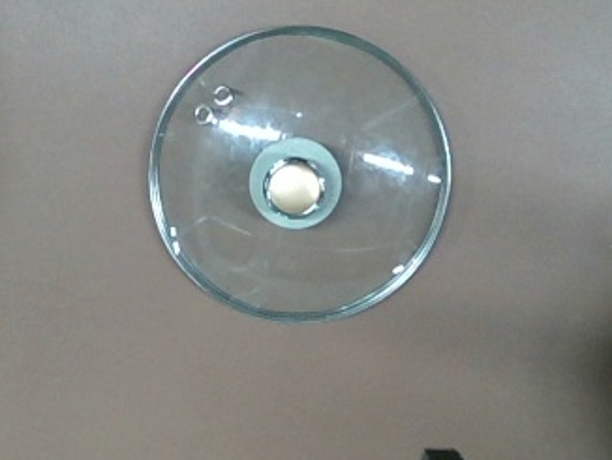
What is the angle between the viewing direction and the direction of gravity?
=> 12 degrees
